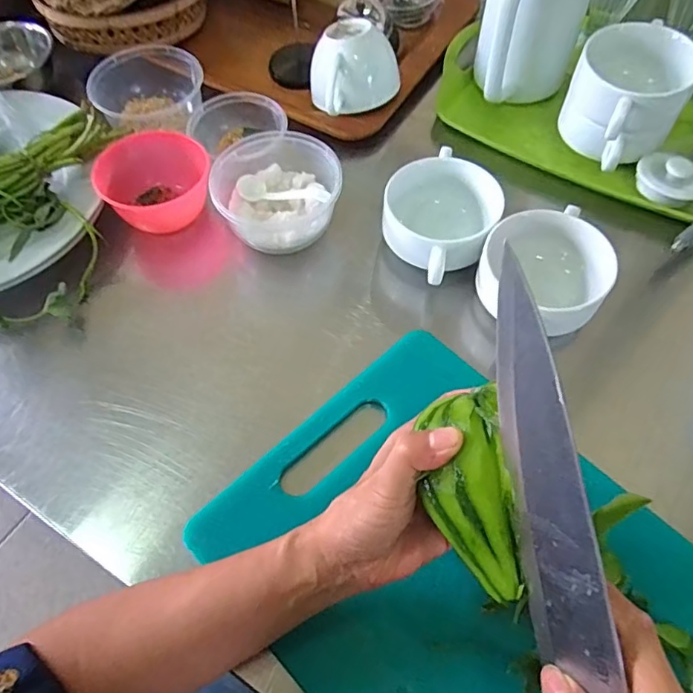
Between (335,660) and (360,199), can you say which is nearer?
(335,660)

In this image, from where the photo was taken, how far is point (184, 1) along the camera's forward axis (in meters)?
0.639

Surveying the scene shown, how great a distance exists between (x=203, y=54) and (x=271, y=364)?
426 mm

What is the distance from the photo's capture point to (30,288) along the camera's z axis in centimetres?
46.7

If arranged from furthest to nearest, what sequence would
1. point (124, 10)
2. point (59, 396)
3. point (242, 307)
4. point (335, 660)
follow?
point (124, 10) > point (242, 307) > point (59, 396) > point (335, 660)

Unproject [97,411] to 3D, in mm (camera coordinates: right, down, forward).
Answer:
(-206, 55, 432)

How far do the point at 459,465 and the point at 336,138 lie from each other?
41.6 cm

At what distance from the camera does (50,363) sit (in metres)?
0.462

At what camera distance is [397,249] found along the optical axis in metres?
0.475

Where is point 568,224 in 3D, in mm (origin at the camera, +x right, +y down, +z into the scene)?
(179, -97, 445)

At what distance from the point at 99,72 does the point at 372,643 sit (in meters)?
0.597

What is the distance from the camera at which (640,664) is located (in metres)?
0.214

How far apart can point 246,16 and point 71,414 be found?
1.953 ft

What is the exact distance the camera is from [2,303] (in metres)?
0.445

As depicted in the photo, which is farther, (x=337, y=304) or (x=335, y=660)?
(x=337, y=304)

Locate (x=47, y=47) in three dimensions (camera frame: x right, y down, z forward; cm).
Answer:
(-34.4, -34.0, 63.5)

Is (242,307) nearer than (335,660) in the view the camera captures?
No

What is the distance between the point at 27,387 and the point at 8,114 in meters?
0.272

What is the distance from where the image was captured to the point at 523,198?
0.585 metres

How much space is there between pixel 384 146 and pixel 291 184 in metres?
0.143

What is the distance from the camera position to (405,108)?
2.036 ft

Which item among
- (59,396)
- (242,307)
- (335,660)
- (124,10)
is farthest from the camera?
(124,10)

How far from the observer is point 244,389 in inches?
20.15
